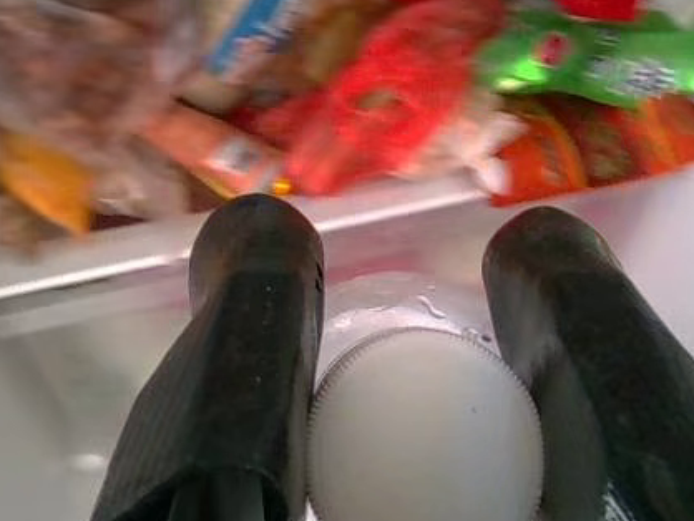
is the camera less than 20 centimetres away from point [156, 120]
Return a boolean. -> False
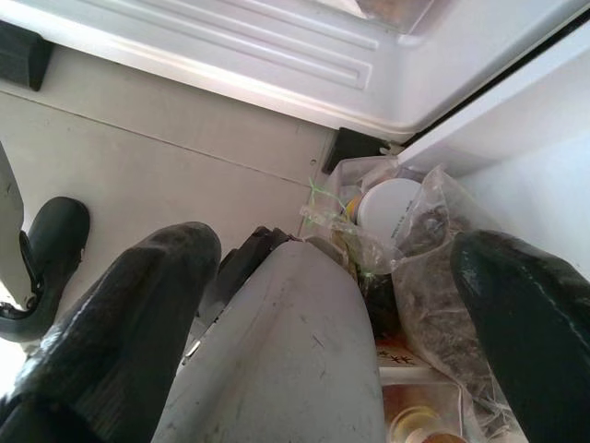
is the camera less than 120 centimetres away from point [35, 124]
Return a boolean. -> True
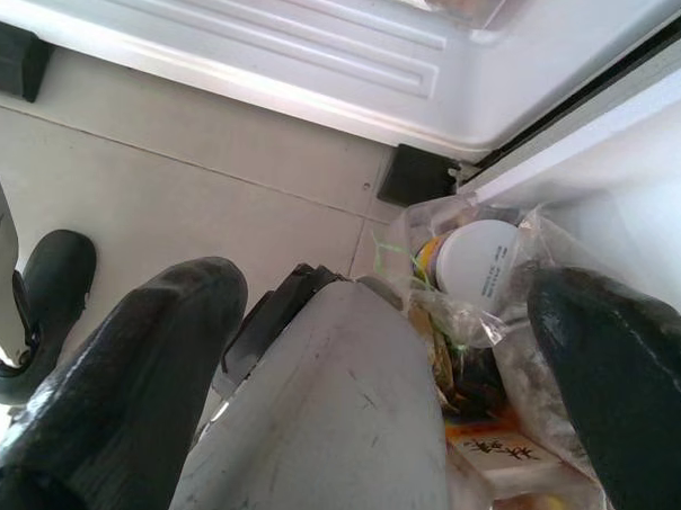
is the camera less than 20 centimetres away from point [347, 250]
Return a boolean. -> False
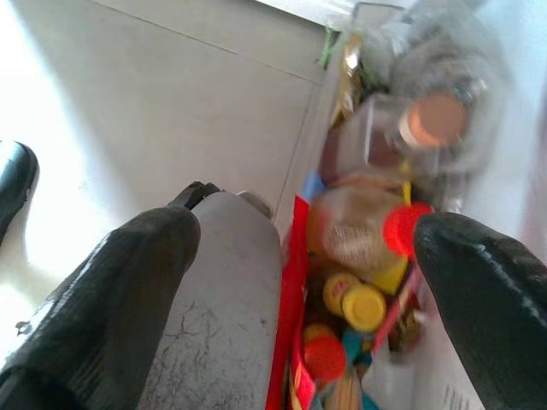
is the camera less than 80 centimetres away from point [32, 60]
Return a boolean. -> True
